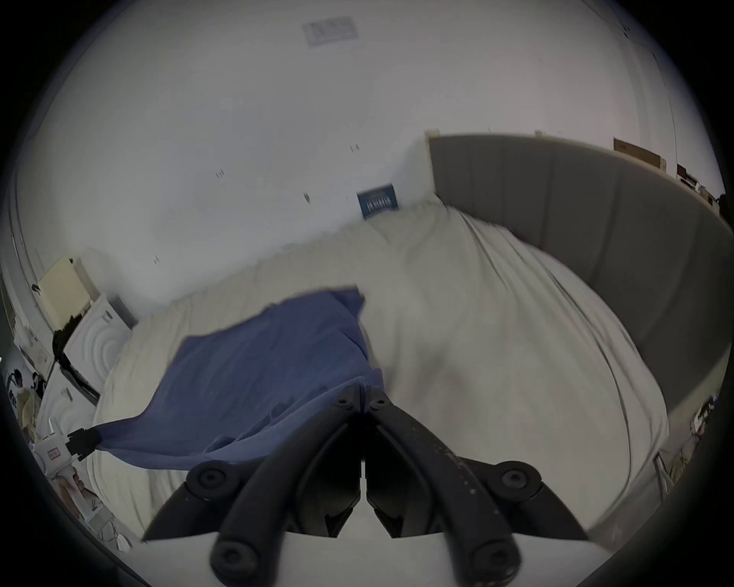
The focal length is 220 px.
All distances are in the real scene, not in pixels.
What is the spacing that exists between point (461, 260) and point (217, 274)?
1.155m

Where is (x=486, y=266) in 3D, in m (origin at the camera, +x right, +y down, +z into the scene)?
(0.271, -0.063, 0.443)

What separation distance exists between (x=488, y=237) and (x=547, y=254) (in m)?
0.168

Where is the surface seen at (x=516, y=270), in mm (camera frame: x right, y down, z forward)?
(323, -51, 397)

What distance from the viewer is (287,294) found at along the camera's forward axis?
603mm

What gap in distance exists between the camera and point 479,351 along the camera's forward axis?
0.313m

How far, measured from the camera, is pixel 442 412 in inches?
10.41

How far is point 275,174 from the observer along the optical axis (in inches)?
31.62

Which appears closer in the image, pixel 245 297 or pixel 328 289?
pixel 328 289

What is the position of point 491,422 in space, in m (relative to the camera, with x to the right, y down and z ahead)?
(0.169, 0.175, 0.230)

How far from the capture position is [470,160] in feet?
1.787

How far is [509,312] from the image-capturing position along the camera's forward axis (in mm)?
343

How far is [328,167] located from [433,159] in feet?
1.500

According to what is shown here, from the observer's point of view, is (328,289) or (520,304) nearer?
(520,304)

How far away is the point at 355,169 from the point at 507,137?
664 millimetres

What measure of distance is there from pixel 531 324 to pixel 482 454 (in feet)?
0.764

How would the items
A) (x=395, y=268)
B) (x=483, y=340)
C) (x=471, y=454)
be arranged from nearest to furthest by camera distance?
(x=471, y=454), (x=483, y=340), (x=395, y=268)

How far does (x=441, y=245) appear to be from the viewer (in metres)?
0.562

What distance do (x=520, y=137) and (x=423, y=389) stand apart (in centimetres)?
56.8

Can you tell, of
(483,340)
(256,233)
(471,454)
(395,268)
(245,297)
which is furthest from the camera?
(256,233)

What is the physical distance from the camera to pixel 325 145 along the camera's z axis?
30.66 inches

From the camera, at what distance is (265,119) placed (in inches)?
25.51

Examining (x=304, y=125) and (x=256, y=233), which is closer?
(x=304, y=125)
